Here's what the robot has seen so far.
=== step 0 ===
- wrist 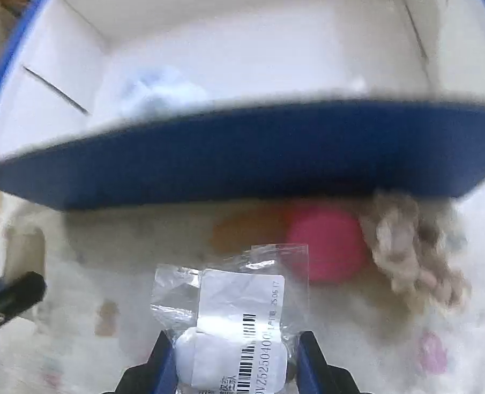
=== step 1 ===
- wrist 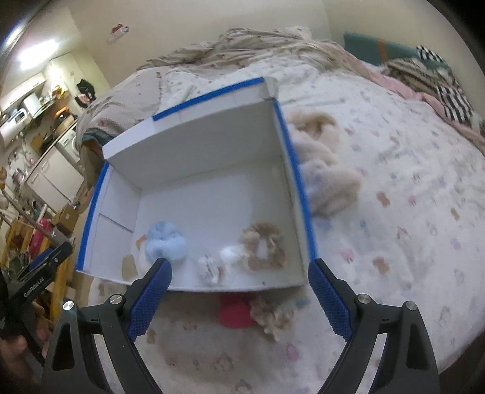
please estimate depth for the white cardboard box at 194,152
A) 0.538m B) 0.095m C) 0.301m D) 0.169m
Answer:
C) 0.301m
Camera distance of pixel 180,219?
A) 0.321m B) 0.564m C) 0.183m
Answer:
A) 0.321m
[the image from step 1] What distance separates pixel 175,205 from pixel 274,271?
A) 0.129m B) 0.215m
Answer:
B) 0.215m
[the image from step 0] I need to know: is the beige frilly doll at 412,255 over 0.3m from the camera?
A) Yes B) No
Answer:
B) No
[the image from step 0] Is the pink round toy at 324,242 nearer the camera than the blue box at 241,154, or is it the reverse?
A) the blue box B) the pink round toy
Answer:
A) the blue box
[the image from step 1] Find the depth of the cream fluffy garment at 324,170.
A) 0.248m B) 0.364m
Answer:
A) 0.248m
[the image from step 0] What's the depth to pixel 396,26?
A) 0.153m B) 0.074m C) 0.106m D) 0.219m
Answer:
D) 0.219m
